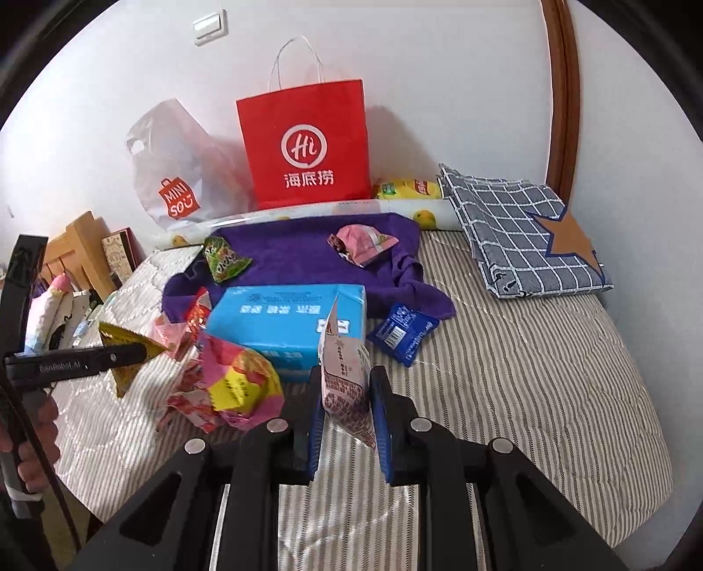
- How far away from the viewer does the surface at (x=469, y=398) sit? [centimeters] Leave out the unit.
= 22.6
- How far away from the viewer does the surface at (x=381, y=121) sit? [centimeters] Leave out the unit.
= 47.8
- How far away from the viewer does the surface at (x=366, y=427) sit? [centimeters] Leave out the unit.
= 11.1
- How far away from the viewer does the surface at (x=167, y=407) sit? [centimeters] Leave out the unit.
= 19.5
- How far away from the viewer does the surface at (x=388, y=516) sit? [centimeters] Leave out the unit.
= 15.6
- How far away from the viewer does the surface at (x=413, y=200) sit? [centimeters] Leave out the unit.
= 45.0
